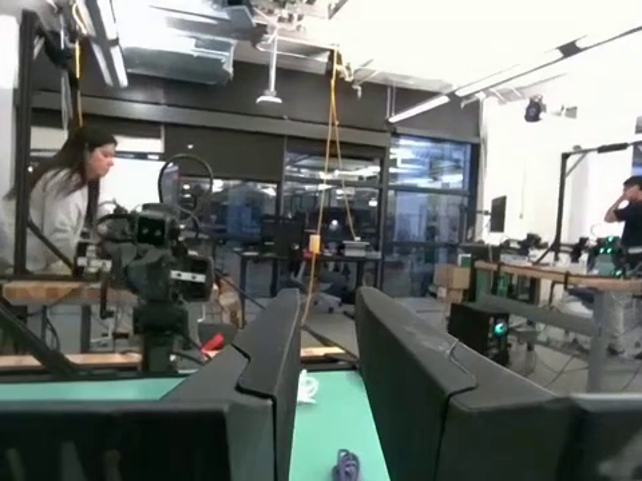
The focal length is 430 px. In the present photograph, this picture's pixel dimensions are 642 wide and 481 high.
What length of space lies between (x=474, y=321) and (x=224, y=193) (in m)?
2.821

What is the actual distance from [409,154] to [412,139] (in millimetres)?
180

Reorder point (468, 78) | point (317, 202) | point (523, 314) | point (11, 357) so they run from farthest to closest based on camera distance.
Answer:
point (317, 202), point (468, 78), point (523, 314), point (11, 357)

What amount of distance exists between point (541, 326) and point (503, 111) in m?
2.733

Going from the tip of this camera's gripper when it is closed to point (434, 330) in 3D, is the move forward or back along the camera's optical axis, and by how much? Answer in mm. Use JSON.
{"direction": "back", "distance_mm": 27}

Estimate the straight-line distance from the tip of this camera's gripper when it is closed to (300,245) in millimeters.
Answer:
4843

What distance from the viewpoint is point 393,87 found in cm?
521.9

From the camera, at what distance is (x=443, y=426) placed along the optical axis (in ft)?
0.202

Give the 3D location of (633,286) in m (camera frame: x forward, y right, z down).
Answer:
(3.030, 2.089, 0.309)

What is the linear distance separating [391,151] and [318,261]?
1593mm

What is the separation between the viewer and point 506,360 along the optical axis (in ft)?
11.789

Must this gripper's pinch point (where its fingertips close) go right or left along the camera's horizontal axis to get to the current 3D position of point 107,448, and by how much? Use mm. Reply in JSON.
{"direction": "left", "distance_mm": 21}

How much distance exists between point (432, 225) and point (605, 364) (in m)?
2.510

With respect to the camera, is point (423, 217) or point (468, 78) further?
point (423, 217)

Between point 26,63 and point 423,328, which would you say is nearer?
point 423,328

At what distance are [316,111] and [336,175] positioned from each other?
2.518 ft

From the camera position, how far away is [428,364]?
0.069 meters

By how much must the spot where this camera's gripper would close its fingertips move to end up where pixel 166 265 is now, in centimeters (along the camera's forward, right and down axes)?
(46.7, -21.2, 1.5)

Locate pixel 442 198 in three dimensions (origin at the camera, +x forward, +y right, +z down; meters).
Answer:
(5.433, 1.471, -0.516)

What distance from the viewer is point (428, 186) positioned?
5.389 m

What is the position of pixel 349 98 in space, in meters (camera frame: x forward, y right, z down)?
(5.113, 0.330, -1.659)

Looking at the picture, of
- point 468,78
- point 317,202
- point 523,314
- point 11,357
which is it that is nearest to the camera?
point 11,357

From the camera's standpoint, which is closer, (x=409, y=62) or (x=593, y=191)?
(x=593, y=191)

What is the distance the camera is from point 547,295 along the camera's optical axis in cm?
365.7

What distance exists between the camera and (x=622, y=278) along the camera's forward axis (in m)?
3.063

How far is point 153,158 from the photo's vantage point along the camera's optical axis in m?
4.547

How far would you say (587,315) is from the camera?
331.3cm
